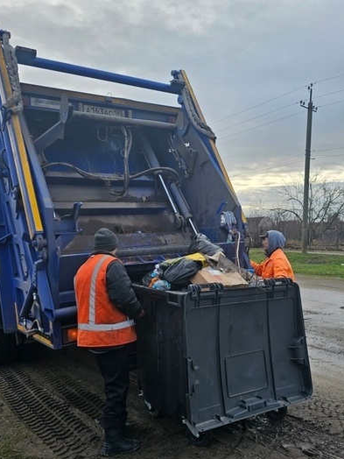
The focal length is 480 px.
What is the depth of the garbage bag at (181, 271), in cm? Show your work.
Edges: (198, 260), (172, 289)
Physical span: about 29.0 cm
Apparent span = sqrt((198 - 172)^2 + (289 - 260)^2) = 39 px
Depth = focal length * physical span / apparent span = 480 * 29.0 / 39 = 356.9 cm
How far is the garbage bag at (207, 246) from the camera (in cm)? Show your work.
Edges: (189, 245), (223, 250)
Physical span: about 30.6 cm
Apparent span = sqrt((223 - 189)^2 + (250 - 245)^2) = 34 px
Depth = focal length * physical span / apparent span = 480 * 30.6 / 34 = 432.0 cm
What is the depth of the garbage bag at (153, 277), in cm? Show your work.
Edges: (142, 284), (160, 267)
Physical span: about 19.3 cm
Apparent span = sqrt((160 - 142)^2 + (284 - 267)^2) = 25 px
Depth = focal length * physical span / apparent span = 480 * 19.3 / 25 = 370.6 cm
